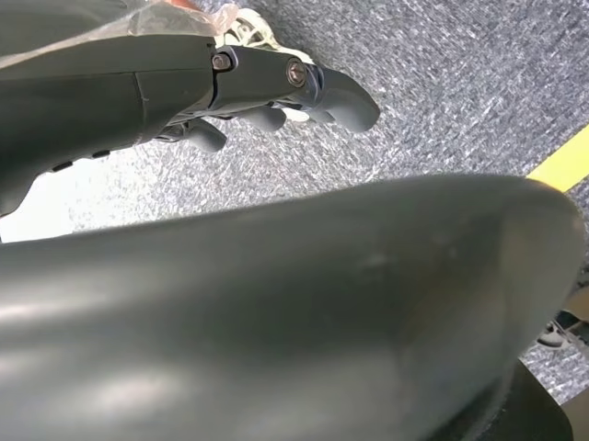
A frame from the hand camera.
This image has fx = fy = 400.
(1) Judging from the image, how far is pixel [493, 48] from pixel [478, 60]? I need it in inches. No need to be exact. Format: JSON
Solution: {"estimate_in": 1}
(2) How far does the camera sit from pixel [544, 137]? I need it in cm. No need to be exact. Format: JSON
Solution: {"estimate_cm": 57}
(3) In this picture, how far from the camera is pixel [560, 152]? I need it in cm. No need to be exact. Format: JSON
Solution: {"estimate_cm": 56}
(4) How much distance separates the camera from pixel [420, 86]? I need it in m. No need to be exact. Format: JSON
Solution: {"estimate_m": 0.67}
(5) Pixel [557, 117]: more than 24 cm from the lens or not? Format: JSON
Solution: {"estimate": true}
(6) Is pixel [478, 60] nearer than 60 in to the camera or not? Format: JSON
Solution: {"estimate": true}
